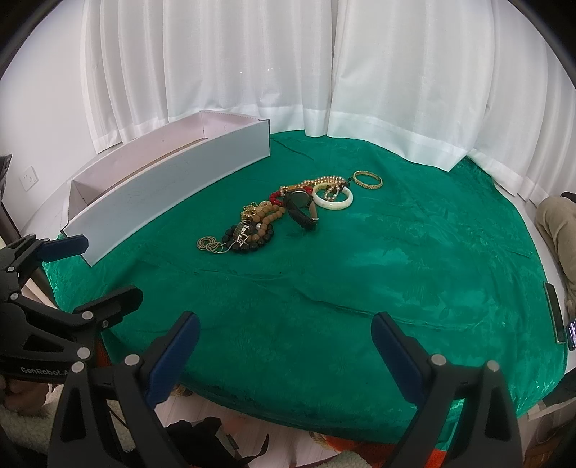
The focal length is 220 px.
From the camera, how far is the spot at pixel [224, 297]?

Depth: 10.0 inches.

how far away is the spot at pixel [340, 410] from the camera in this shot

Depth: 6.8 inches.

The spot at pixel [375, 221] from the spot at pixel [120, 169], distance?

Looks like 26.6 inches.

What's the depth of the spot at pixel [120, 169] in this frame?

19.0 inches from the camera.

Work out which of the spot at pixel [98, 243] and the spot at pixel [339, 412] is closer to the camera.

The spot at pixel [339, 412] is closer to the camera.

